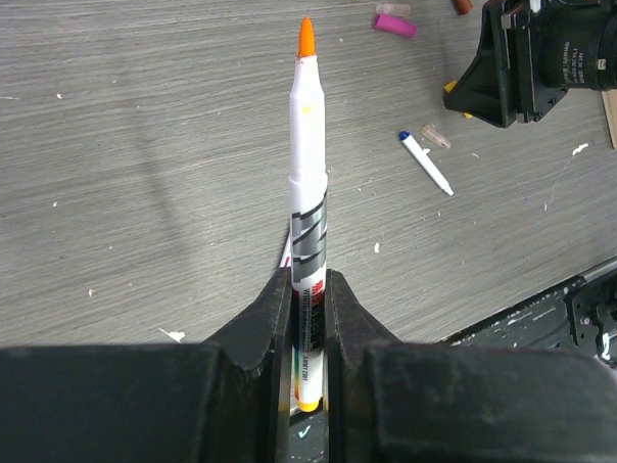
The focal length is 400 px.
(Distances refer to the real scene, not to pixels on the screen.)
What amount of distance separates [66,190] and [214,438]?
0.283 m

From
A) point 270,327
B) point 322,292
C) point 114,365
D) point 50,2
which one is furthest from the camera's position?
point 50,2

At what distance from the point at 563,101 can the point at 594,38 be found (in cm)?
23.7

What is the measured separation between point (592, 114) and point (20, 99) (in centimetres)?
58.8

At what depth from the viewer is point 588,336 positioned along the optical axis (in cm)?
49.6

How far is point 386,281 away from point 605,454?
357 millimetres

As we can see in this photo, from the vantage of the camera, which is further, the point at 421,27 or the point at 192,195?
the point at 421,27

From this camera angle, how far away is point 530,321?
1.524 ft

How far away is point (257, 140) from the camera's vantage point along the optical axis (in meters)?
0.324

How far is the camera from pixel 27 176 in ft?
0.864

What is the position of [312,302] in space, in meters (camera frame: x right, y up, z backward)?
(0.001, -0.021, -0.118)

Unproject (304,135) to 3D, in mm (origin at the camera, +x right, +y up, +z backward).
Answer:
(-1, 22, -92)

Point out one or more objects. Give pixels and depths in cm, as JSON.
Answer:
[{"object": "orange pen", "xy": [309, 169], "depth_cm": 9.6}]

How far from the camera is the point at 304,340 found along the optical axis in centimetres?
12.5

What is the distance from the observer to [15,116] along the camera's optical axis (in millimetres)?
259

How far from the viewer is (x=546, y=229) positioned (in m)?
0.465

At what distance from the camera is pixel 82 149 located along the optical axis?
0.275 m

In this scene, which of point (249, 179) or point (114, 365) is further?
point (249, 179)
